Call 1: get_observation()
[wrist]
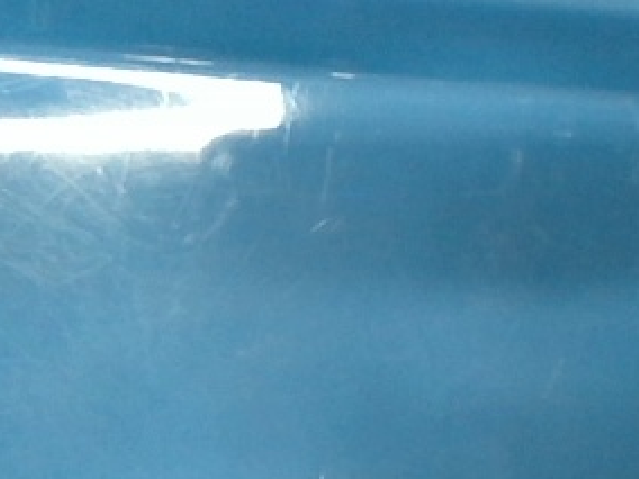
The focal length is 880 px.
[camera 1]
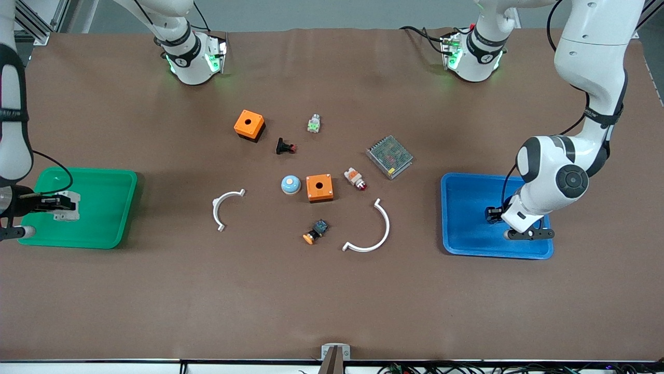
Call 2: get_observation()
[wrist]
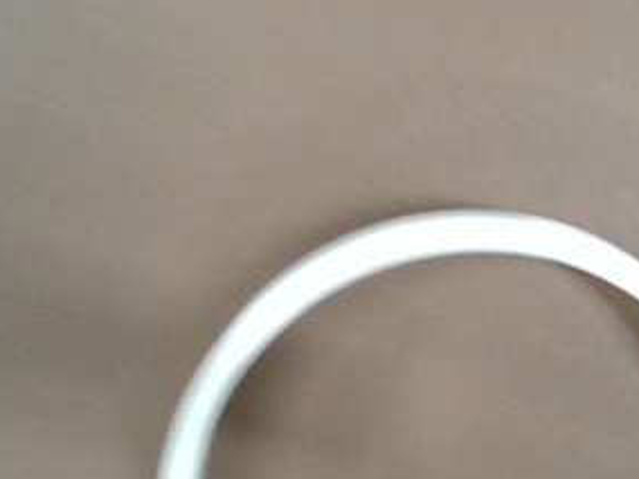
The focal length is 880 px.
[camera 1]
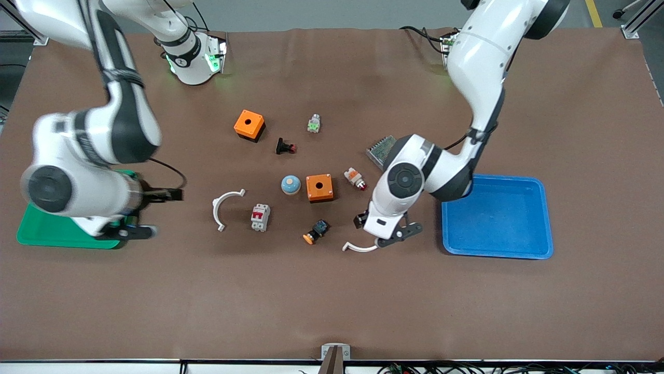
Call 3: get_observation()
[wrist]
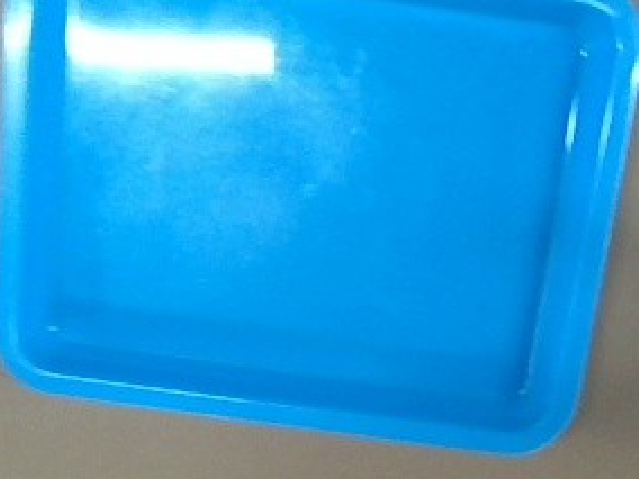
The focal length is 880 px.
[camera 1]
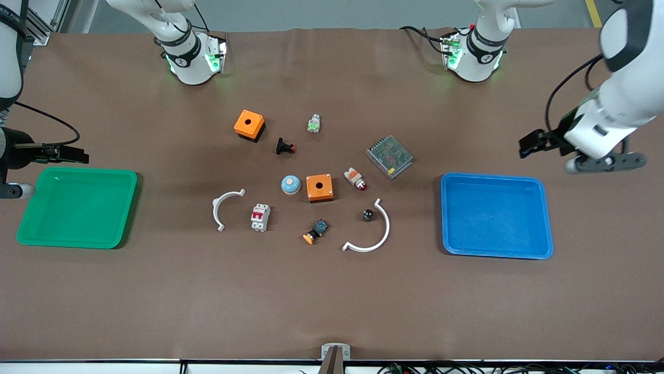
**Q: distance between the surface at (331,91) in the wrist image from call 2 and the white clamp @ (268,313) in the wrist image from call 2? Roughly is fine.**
Roughly 6 cm.

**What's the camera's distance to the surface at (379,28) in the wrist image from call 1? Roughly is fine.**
It's about 15 cm away.

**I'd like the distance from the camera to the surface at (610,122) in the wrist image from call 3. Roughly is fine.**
I'd say 46 cm.

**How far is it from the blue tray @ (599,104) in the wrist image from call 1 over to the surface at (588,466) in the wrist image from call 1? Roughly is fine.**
I'd say 7 cm.

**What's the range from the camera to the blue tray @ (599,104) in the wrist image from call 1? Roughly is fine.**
Around 16 cm.

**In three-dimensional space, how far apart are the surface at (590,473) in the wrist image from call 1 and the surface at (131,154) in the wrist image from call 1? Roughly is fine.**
I get 11 cm.

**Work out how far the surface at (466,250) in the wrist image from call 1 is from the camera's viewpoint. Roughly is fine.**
The camera is 17 cm from the surface at (466,250) in the wrist image from call 1.

